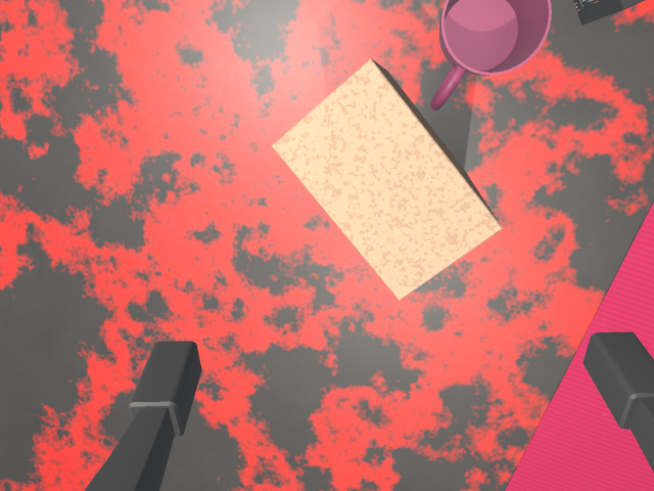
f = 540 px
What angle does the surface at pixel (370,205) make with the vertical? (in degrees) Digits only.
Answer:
90
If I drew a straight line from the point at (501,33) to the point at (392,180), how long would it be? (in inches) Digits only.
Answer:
11.5
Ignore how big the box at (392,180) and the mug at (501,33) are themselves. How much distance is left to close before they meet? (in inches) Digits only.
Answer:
0.4
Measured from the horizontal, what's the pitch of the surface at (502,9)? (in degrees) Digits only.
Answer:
0
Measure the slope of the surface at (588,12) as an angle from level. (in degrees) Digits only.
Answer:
90
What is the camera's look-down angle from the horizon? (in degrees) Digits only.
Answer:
72
